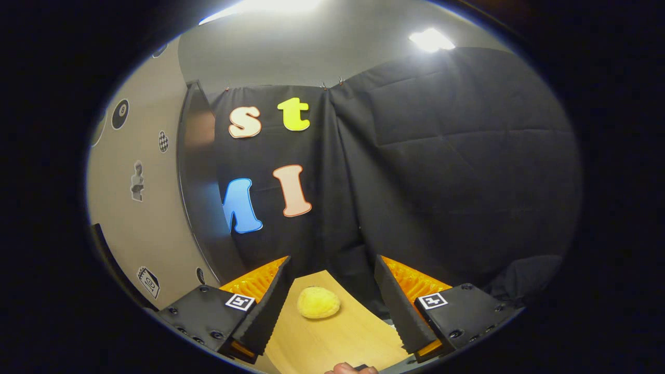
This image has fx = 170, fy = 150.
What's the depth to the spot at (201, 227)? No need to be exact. It's 29 cm away.
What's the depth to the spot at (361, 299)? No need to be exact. It's 84 cm away.
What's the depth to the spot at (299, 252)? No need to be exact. It's 84 cm away.
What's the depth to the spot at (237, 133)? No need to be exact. It's 73 cm away.
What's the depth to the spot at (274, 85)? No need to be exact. It's 83 cm away.
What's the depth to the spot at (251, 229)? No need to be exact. It's 74 cm away.
